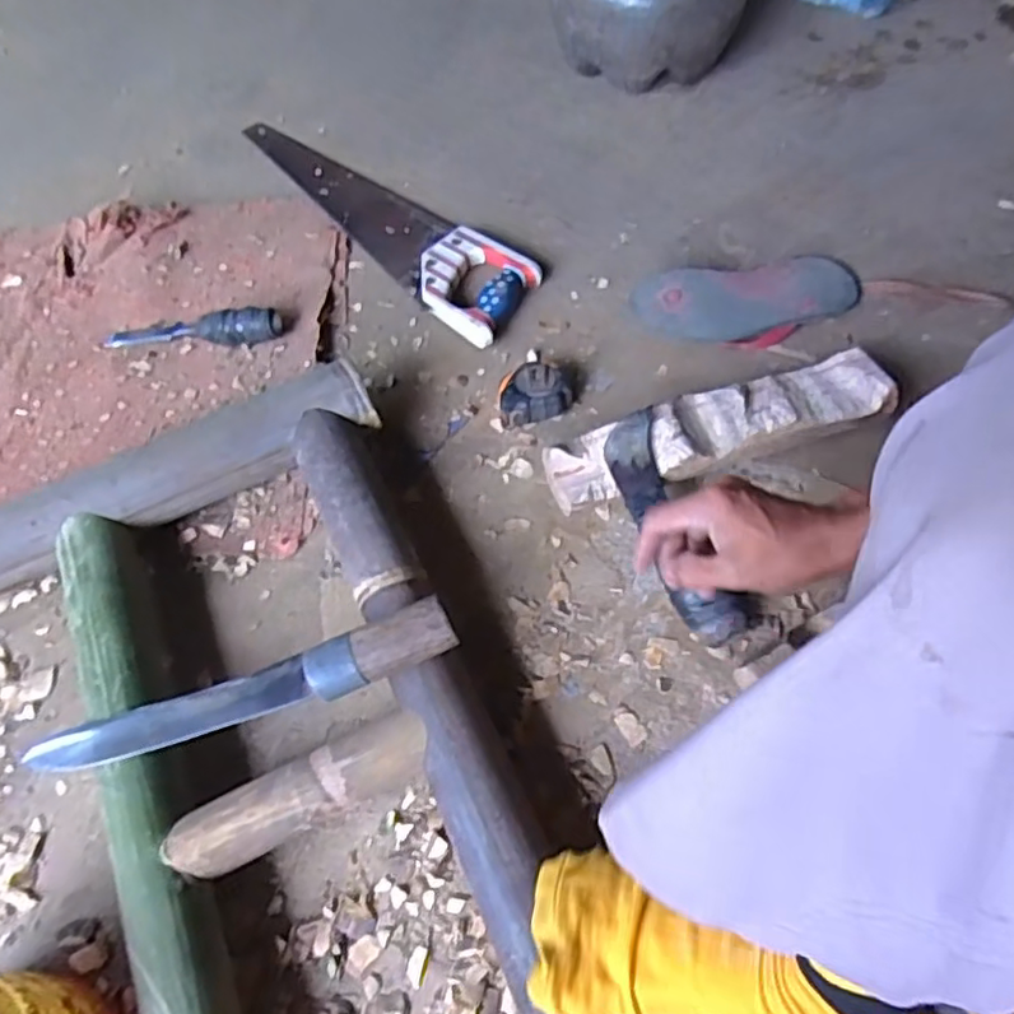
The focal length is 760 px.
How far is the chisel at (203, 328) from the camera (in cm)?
80.8
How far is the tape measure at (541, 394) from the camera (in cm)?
74.5
